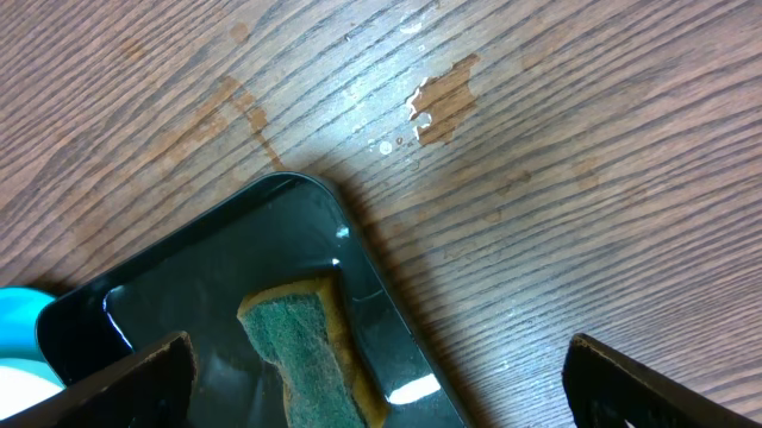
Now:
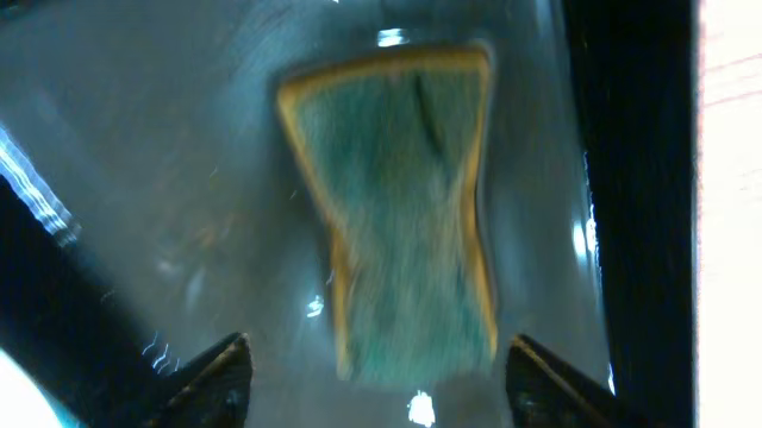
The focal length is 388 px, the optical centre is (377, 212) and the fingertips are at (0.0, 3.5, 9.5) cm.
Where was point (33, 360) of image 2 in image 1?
out of view
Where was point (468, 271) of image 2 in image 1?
[347, 383]
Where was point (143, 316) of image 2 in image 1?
[189, 420]
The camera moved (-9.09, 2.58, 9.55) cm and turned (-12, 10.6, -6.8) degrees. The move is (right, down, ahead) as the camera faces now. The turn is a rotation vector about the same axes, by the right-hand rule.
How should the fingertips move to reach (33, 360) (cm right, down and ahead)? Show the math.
Same point in image 1: out of view, so can't triangulate
Depth by eye ~ 11.6 cm
Right of the camera = (x - centre x) * depth / focal length = (33 - 377) * 11.6 / 388 = -10.3 cm
Down from the camera = (y - centre y) * depth / focal length = (360 - 212) * 11.6 / 388 = 4.4 cm
Offset = (right, down, depth) - fingertips = (-10.3, 4.4, 11.6) - (0.0, 3.5, 9.5) = (-10.3, 0.9, 2.1) cm
Would the fingertips close on that exact spot? no
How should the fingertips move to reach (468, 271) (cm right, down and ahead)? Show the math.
Same point in image 1: (347, 383)
Lens distortion: small
Corrected for the turn = (347, 383) rotated by (12, -10.6, 6.8) degrees = (262, 288)
Disparity in x = 262 - 468 = -206 px
Pixels from centre = 262 - 377 = -115 px
Depth = (focal length * move right - pixels from centre * move ahead) / disparity = (388 * (-9.09) - (-115) * 9.55) / (-206) = (-3526.92 - (-1098.25)) / (-206) = -2428.67 / (-206) = 11.8 cm
Right of the camera = (x - centre x) * depth / focal length = (468 - 377) * 11.8 / 388 = 2.8 cm
Down from the camera = (y - centre y) * depth / focal length = (271 - 212) * 11.8 / 388 = 1.8 cm
Offset = (right, down, depth) - fingertips = (2.8, 1.8, 11.8) - (0.0, 3.5, 9.5) = (2.8, -1.7, 2.3) cm
Would the fingertips close on that exact spot? no
